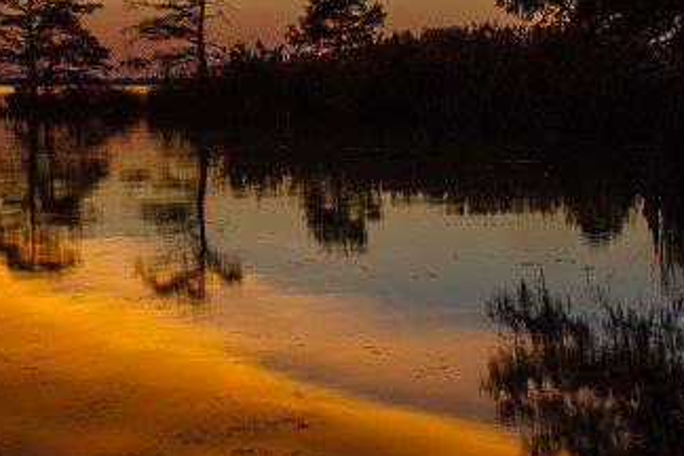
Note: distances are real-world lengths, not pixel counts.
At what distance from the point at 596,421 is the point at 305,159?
2357 cm

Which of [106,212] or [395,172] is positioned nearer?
[106,212]

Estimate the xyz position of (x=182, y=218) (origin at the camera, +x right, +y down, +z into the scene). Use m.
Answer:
(-2.49, -0.15, 17.85)

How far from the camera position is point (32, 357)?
881 cm

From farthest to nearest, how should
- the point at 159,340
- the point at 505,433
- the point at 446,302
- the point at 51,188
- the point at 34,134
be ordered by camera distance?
1. the point at 34,134
2. the point at 51,188
3. the point at 446,302
4. the point at 159,340
5. the point at 505,433

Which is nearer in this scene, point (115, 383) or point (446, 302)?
point (115, 383)

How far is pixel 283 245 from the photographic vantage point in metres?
14.9

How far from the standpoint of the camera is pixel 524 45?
42486 millimetres

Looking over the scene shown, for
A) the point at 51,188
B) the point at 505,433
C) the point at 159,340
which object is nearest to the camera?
the point at 505,433

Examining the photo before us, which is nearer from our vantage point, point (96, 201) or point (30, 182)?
point (96, 201)

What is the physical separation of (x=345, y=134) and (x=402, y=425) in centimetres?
3562

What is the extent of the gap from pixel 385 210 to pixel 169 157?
15512 mm

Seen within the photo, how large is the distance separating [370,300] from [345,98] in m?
37.9

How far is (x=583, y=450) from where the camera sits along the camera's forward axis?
6513 millimetres

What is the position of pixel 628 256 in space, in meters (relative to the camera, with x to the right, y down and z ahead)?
(3.61, 0.36, 14.12)

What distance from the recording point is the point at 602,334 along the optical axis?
9721 millimetres

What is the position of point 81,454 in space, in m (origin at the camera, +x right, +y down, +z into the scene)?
(-1.47, 1.28, 6.47)

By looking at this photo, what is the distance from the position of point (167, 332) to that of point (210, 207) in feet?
32.3

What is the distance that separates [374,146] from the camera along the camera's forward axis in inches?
1376

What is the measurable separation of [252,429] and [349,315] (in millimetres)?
3601

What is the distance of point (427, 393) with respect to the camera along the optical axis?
775 cm

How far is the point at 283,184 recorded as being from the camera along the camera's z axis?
2351cm

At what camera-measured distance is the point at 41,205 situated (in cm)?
1991
